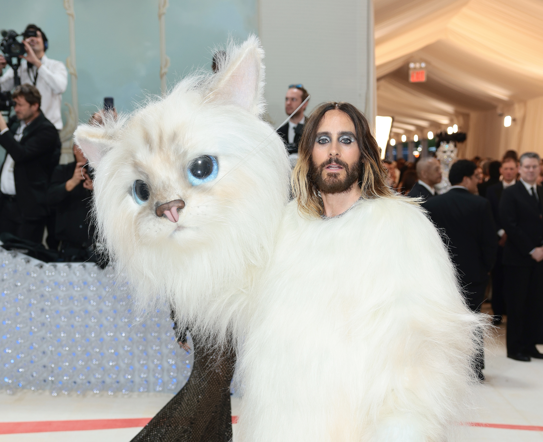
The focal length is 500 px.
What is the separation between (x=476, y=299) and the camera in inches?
145

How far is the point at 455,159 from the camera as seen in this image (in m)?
5.26

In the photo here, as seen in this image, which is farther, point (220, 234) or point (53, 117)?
point (53, 117)

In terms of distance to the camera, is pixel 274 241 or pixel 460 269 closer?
pixel 274 241

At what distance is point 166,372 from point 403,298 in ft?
7.84

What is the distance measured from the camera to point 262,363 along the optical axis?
50.3 inches

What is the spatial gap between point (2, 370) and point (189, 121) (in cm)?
272

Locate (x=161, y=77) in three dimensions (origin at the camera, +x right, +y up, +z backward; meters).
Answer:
(-1.22, 1.59, -5.53)

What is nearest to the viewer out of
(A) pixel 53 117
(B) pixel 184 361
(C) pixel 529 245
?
(B) pixel 184 361

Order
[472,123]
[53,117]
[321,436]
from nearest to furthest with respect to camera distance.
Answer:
[321,436] < [53,117] < [472,123]

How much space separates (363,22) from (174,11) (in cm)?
205

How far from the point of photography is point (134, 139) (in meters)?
1.35

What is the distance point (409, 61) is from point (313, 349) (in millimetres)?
9719

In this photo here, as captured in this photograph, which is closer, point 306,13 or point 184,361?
point 184,361

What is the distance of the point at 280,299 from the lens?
1281 mm

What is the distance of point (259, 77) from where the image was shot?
1.45m

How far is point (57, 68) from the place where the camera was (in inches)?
184

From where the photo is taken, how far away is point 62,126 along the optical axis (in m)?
5.12

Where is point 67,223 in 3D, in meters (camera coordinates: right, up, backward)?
(-1.35, -0.02, -3.29)

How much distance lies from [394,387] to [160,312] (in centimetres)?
79

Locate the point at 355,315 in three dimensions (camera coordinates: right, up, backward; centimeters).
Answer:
(20, -23, -121)

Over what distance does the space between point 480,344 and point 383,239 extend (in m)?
0.40

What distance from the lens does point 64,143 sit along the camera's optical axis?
542 cm
